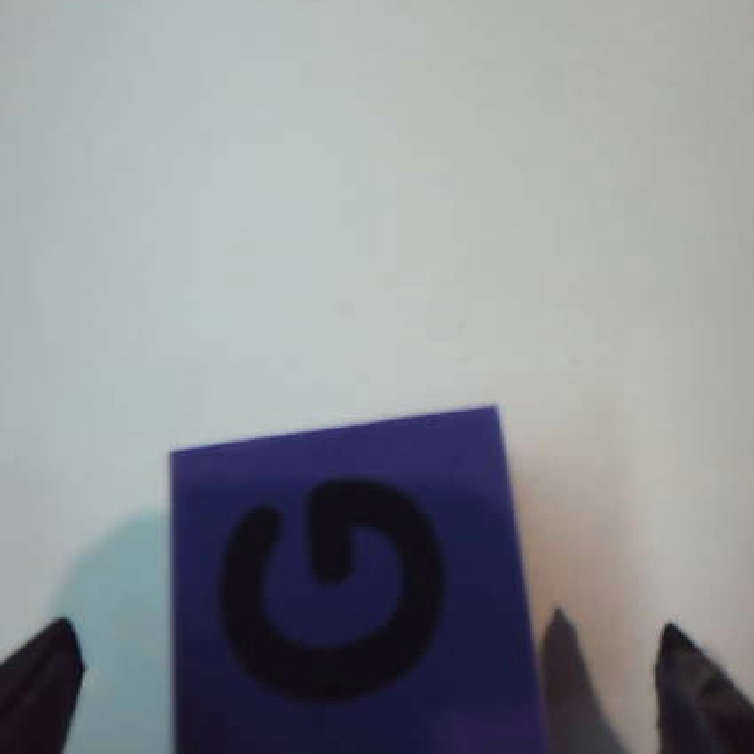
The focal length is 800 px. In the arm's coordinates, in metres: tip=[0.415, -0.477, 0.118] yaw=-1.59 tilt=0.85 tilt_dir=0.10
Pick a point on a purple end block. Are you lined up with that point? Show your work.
Purple end block: at (352, 611)
Going straight down, the gripper lands at: (388, 647)
Gap right in the picture ≈ -0.005 m
Gap up in the picture ≈ 0.005 m
Picture right, in the arm's axes = (cos(yaw), sin(yaw)) = (cos(-1.59), sin(-1.59)) = (-0.019, -1.000)
Picture up, in the arm's axes = (-sin(yaw), cos(yaw)) = (1.000, -0.019)
Move = gap right × picture right + gap up × picture up = -0.005 × (-0.019, -1.000) + 0.005 × (1.000, -0.019) = (0.005, 0.005) m
New position = tip + move = (0.415, -0.477) + (0.005, 0.005) = (0.420, -0.472) m
Length of the move = √(0.005² + 0.005²) = 0.007 m
Lined up (within 0.02 m)? 0.007 < 0.02, so yes
